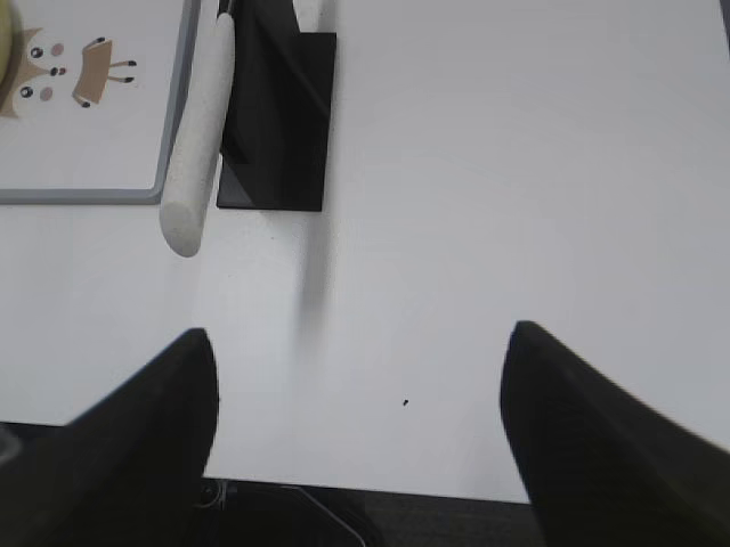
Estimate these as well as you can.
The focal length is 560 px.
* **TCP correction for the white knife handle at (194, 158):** 75 millimeters left, then 4 millimeters up
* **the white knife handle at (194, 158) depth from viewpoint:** 263 millimeters
